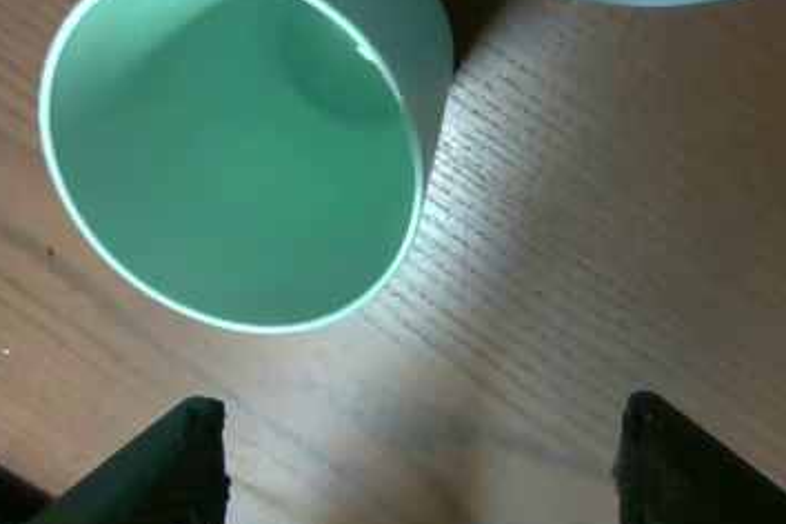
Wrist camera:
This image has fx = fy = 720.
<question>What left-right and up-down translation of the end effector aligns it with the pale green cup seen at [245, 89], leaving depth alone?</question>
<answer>42 mm left and 8 mm up should do it.</answer>
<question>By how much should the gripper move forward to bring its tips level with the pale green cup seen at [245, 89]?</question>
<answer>The pale green cup seen at [245, 89]: 114 mm.</answer>
